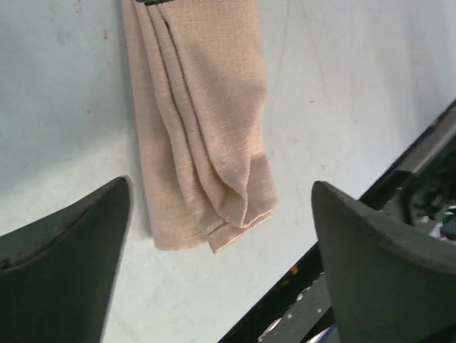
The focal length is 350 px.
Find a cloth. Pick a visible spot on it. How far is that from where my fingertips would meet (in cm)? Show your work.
Where the fingertips would meet: pixel (221, 189), depth ≈ 14.9 cm
Cloth: pixel (200, 86), depth ≈ 20.8 cm
Ahead = object depth - fingertip depth = 20.8 - 14.9 = 5.9 cm
Right of the fingertips ≈ -1.3 cm
Down from the fingertips ≈ -5.3 cm
Straight-line distance = √(ahead² + right² + down²) = √(5.9² + (-1.3)² + (-5.3)²) = 8.0 cm
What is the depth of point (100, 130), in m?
0.19
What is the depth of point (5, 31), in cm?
16.4
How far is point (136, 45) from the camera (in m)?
0.20
